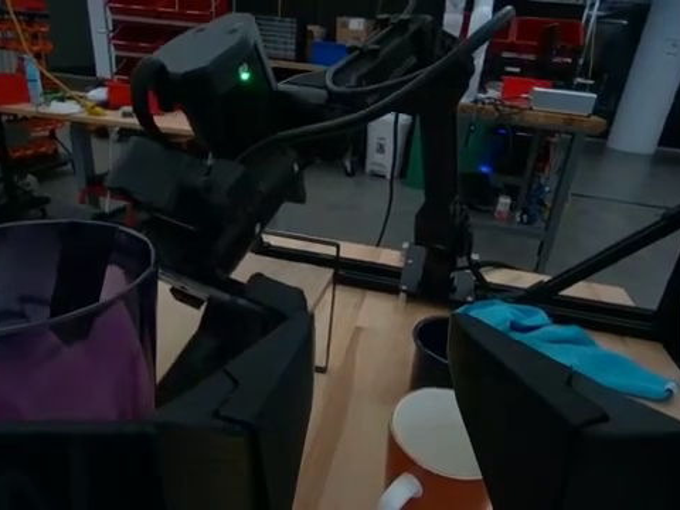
The gripper's remaining advance to be level with the handle at <404, 489> is 16 cm.
Relative to where the gripper currently aims, the handle at <404, 489> lies 3 cm right and 21 cm down.
